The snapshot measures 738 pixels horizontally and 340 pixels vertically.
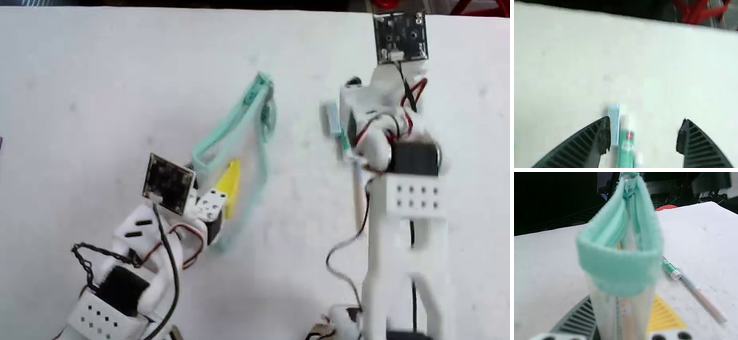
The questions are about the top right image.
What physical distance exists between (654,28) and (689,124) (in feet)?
1.035

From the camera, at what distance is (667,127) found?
12.59 inches

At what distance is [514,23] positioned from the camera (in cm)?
37.5

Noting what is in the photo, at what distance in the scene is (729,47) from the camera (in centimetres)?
42.0

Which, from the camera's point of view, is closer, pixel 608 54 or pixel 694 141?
pixel 694 141

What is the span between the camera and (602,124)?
0.415 ft

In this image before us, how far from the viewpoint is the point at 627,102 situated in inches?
13.07

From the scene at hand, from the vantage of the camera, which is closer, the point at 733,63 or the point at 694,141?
the point at 694,141

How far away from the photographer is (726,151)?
0.313 meters

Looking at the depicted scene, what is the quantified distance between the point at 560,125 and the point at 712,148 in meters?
0.233

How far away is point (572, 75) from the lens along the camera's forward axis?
0.342m

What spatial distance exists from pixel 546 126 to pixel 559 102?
0.036 m

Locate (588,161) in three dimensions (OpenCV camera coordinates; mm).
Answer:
(-16, 33, 98)

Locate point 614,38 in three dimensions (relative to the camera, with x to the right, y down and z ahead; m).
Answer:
(-0.020, -0.076, 0.390)

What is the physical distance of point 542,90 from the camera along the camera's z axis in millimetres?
322

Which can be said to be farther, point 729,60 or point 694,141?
point 729,60

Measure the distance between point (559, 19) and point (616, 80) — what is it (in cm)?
15.0

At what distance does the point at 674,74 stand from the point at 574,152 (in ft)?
0.962

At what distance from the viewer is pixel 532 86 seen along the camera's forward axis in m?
0.323

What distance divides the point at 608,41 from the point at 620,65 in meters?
0.051

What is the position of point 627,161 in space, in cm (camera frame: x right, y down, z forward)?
(0.2, 9.2, 27.0)
